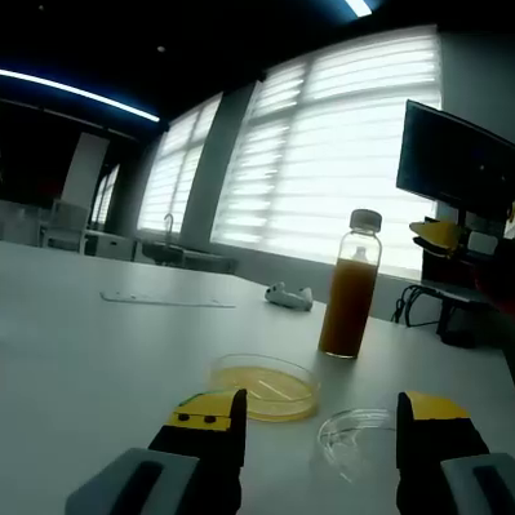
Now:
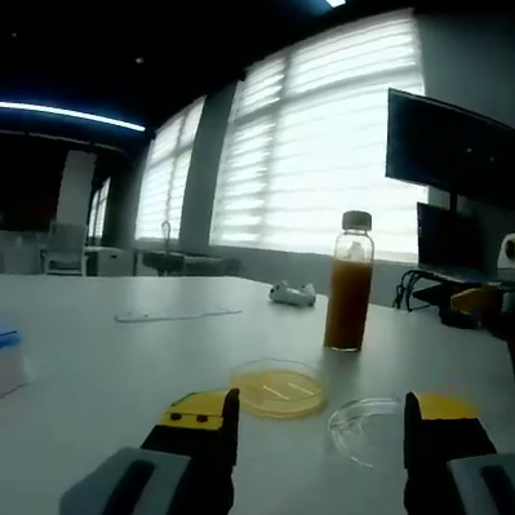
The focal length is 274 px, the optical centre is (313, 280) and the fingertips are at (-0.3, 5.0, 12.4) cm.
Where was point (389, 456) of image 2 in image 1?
[381, 473]
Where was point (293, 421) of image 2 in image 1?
[281, 425]
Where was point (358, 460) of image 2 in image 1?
[348, 476]
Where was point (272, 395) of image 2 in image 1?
[261, 395]
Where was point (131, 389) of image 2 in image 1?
[104, 367]
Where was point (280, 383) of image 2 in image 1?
[270, 383]
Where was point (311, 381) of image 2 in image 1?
[303, 384]
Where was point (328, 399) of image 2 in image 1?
[319, 405]
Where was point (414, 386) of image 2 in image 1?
[408, 390]
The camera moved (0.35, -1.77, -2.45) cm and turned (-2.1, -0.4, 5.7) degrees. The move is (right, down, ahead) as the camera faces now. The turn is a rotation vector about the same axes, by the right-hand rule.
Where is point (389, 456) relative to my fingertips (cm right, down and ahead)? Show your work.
Match in image 1: (381, 473)
Lens distortion: too large to triangulate
Depth ≈ 18.0 cm
Right of the camera ≈ 6.1 cm
Down from the camera ≈ 14.1 cm
Offset = (right, down, depth) - fingertips = (6.1, 14.1, 18.0) - (-0.3, 5.0, 12.4) = (6.4, 9.1, 5.6) cm
Would the fingertips close on that exact spot? no
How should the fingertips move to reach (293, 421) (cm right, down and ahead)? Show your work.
Match in image 1: (281, 425)
Lens distortion: too large to triangulate
Depth ≈ 23.0 cm
Right of the camera ≈ -1.9 cm
Down from the camera ≈ 13.1 cm
Offset = (right, down, depth) - fingertips = (-1.9, 13.1, 23.0) - (-0.3, 5.0, 12.4) = (-1.6, 8.1, 10.6) cm
Would the fingertips close on that exact spot? no
